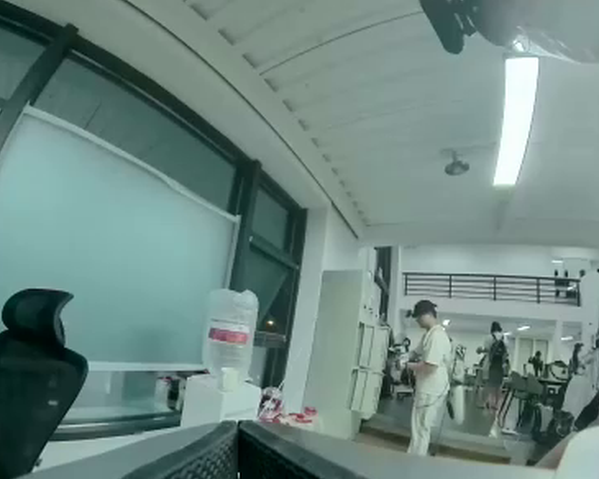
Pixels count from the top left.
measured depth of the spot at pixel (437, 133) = 6.9 ft
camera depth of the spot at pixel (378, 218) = 11.8 ft
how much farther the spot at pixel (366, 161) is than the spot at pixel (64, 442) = 6.6 ft
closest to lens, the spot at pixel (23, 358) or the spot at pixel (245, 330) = the spot at pixel (23, 358)
